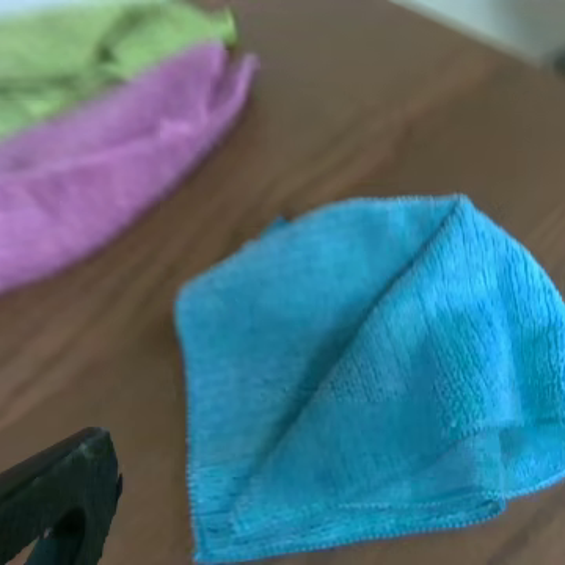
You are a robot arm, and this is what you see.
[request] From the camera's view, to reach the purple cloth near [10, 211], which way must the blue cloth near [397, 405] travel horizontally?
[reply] Left.
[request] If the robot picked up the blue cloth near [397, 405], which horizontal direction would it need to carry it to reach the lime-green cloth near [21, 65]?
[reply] Left.
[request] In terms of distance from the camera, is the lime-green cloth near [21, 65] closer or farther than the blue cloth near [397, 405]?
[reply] Farther.
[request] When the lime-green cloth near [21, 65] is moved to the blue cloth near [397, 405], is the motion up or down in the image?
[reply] Down.
